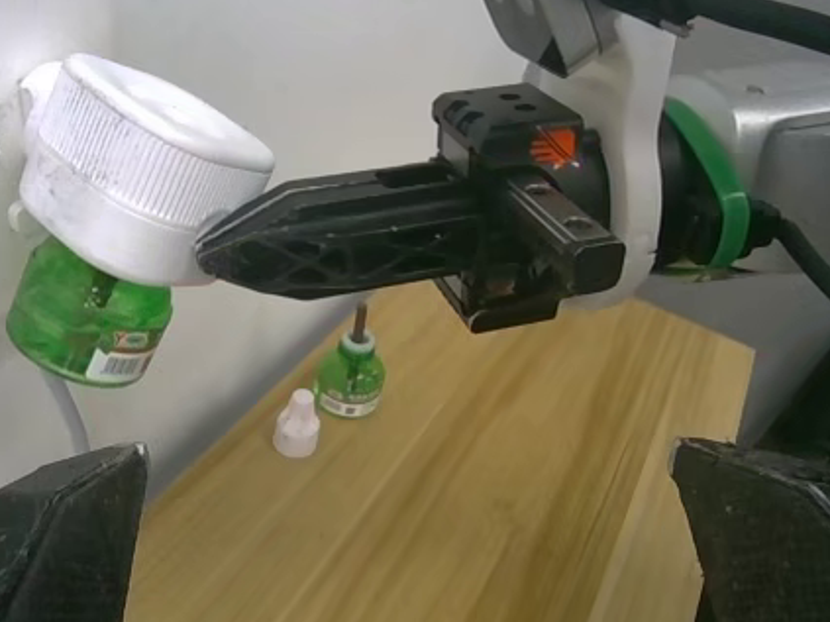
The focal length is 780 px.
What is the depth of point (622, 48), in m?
0.19
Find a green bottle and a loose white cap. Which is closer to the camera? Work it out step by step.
Green bottle: at (81, 312), depth ≈ 20.9 cm
Loose white cap: at (295, 422), depth ≈ 44.7 cm
Depths: 20.9 < 44.7
Closer to the camera: green bottle
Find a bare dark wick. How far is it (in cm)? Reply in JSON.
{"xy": [360, 320], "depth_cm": 46.9}
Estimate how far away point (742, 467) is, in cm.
8.8
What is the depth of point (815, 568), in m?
0.07
